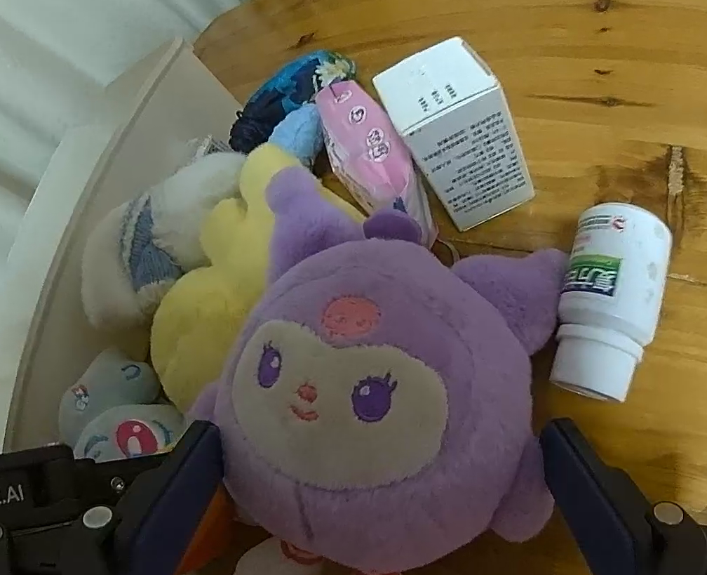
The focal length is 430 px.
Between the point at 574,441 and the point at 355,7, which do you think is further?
the point at 355,7

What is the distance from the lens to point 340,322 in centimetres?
9.8

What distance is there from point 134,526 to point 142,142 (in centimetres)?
23.1

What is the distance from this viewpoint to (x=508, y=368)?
3.66 inches

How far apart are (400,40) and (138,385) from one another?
0.822 feet

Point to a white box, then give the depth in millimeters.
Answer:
(453,133), 120 millimeters

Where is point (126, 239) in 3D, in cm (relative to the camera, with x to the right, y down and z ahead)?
(-10.9, -2.3, 18.7)

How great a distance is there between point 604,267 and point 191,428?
0.116 m

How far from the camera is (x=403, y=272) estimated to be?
10.2 centimetres

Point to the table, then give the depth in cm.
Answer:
[691, 55], 13.2 cm

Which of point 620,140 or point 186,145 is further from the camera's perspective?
point 186,145

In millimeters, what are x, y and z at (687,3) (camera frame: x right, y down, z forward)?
(171, -154, 139)

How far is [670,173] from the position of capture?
0.410ft

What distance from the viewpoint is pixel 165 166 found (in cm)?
25.0

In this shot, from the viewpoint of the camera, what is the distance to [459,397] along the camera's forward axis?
0.088 m

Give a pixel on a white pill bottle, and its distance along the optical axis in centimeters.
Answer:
(607,300), 10.0 centimeters

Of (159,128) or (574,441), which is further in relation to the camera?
(159,128)

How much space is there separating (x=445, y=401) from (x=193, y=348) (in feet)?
0.338

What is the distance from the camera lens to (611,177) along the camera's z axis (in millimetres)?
139

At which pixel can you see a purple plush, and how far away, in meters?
(376,399), 0.090 meters

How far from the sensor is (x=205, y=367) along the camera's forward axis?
15.1 cm

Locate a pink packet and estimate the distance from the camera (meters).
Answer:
(368, 146), 0.154 meters
